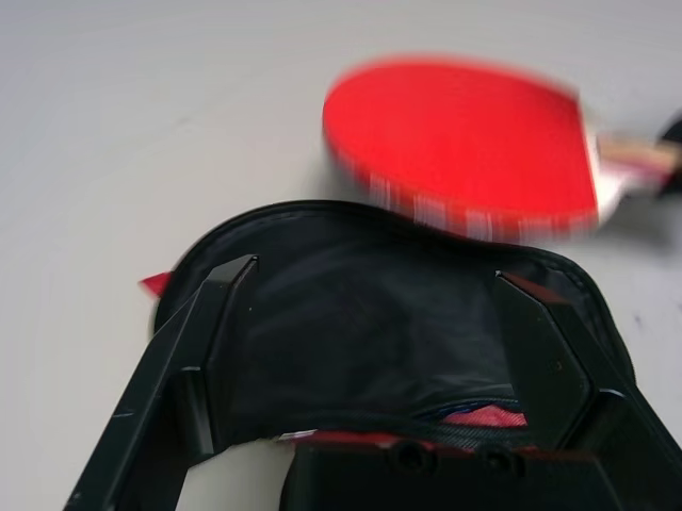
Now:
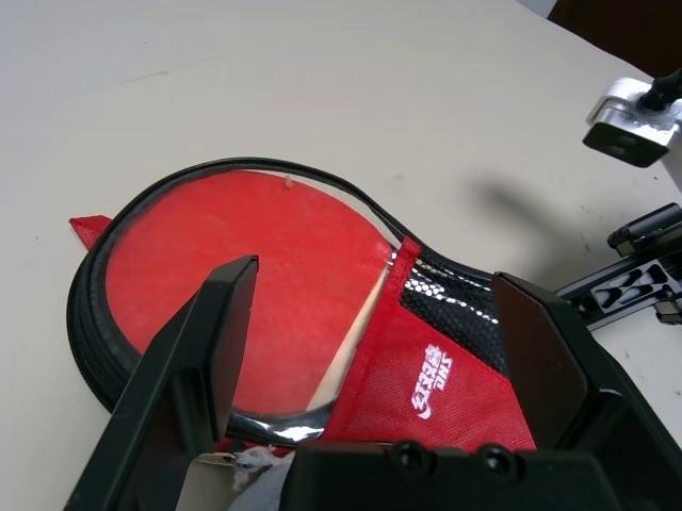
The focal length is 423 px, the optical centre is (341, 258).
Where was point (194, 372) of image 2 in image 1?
on the gripper
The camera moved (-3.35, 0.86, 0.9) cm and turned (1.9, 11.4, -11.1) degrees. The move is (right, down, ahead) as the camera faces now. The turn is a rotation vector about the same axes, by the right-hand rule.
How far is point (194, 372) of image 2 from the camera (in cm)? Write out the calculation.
Same point in image 1: it moves with the camera, so can't triangulate
Depth by eye ≈ 7.7 cm
